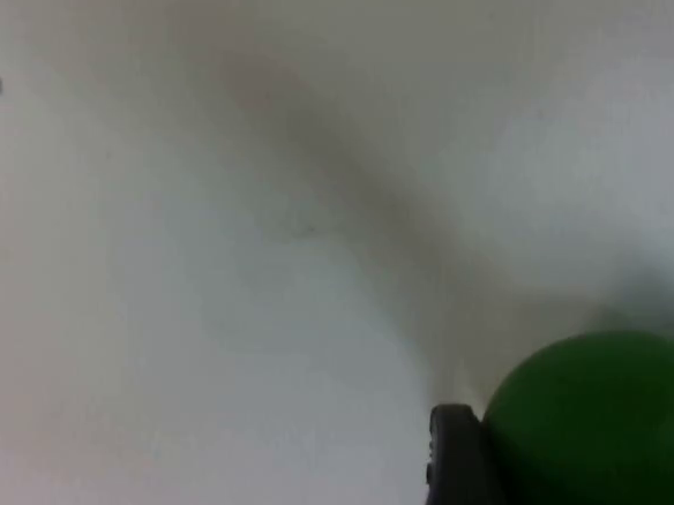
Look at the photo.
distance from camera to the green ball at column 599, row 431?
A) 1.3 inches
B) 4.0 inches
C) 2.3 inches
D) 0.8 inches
B
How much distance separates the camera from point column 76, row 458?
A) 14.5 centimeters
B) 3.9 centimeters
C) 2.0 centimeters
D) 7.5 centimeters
A
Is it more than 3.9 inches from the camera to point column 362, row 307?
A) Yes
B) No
A
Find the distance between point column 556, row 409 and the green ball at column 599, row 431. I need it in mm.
7 millimeters
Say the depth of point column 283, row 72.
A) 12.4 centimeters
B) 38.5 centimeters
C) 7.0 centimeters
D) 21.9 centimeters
A
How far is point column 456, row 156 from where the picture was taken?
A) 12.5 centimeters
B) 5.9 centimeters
A
